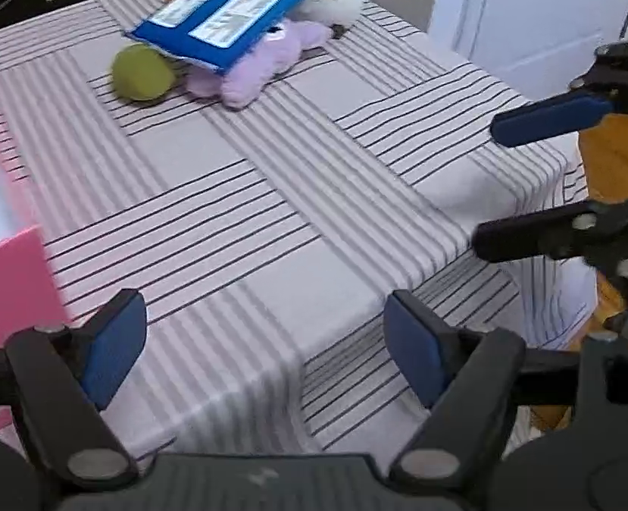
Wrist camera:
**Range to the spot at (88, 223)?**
~30.5 cm

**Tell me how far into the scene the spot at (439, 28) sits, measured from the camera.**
~98.2 cm

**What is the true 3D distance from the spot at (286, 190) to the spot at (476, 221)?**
~11.8 cm

